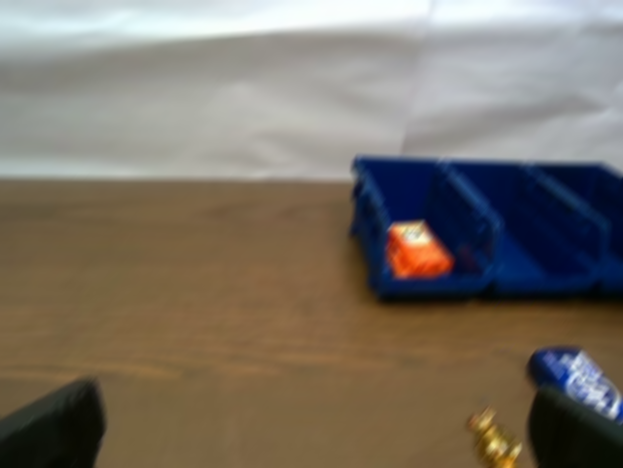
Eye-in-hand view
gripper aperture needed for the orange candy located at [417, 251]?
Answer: About 2 inches across.
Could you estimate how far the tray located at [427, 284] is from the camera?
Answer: Maybe 15 inches.
